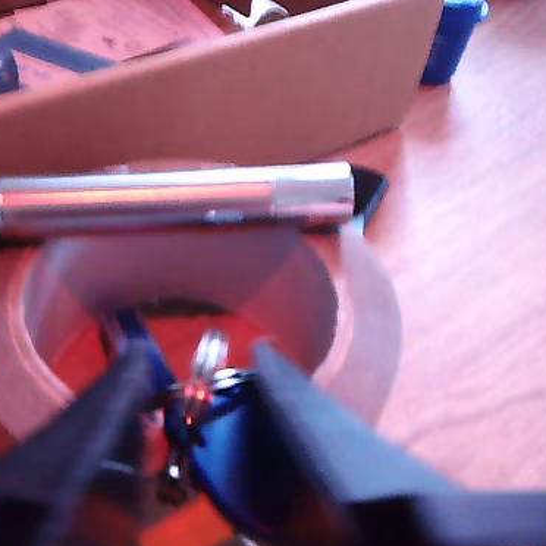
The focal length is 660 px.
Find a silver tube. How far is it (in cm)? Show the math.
Pixel: (307, 195)
Edge pixels: (135, 173), (138, 230)
Size in pixels = sqrt((138 - 135)^2 + (230 - 173)^2) = 57 px
True size: about 1.5 cm
Depth = focal length * true size / size in pixels = 660 * 1.5 / 57 = 17.4 cm
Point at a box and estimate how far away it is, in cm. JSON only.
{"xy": [291, 90], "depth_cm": 24.9}
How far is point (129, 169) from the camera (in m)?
0.195
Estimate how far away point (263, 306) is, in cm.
20.8
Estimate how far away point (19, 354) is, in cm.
14.6
